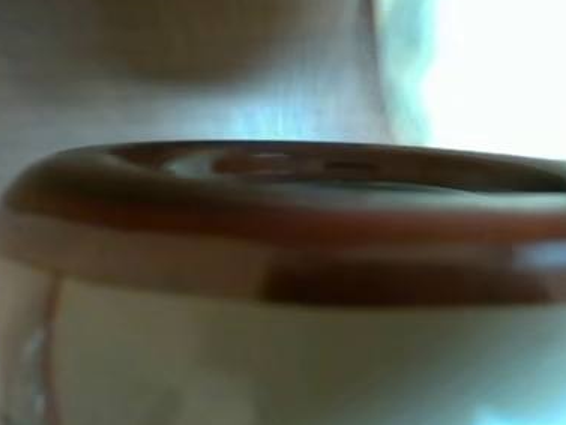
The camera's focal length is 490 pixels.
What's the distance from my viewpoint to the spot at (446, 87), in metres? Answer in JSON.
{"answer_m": 0.118}
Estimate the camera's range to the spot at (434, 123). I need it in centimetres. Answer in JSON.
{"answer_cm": 12.5}
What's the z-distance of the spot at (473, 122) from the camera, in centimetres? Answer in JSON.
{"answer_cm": 12.6}
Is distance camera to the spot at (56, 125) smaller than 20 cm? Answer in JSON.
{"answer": true}
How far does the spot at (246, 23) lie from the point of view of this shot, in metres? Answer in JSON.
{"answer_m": 0.104}
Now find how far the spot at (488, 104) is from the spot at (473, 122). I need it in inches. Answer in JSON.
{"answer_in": 0.2}
